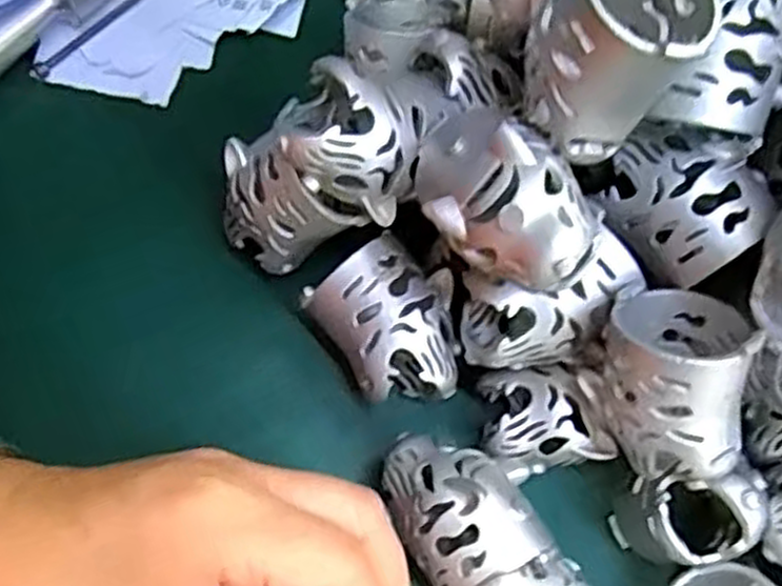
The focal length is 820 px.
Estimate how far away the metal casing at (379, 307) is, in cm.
27.0
